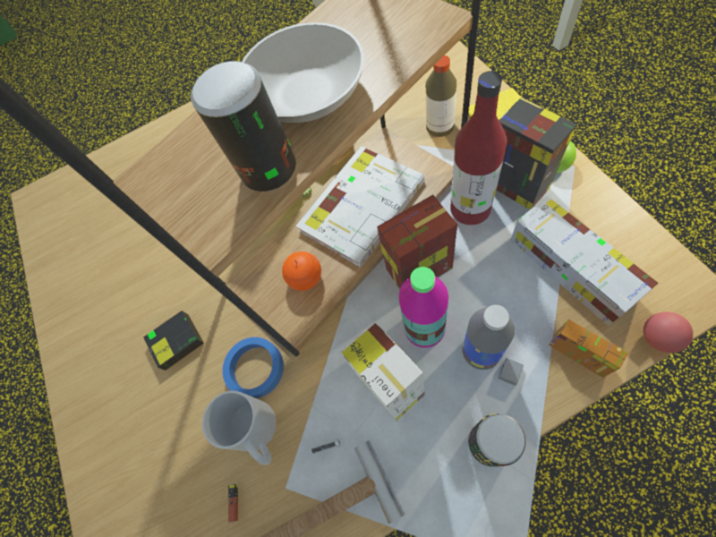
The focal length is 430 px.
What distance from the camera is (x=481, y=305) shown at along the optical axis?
73.6 cm

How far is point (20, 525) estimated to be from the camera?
4.662ft

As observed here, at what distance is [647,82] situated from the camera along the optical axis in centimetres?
179.2

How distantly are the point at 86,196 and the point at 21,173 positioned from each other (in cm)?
158.8

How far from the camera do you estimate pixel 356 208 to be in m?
0.813

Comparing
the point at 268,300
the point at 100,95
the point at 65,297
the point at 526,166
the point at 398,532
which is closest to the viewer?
the point at 526,166

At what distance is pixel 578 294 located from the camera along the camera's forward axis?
0.704 metres

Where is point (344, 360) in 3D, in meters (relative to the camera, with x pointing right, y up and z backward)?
(-0.024, -0.156, -0.732)

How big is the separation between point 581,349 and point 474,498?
26.5 centimetres

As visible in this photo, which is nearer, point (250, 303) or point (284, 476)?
point (284, 476)

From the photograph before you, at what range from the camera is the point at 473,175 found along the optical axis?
0.671 meters

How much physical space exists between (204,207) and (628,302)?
23.70 inches

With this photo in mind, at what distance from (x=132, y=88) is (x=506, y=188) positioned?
2239 mm

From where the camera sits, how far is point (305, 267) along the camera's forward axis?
72.9 centimetres

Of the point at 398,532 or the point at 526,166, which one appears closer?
the point at 526,166

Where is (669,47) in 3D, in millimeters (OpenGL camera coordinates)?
(1341, 948, -1852)

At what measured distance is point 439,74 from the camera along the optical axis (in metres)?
0.780
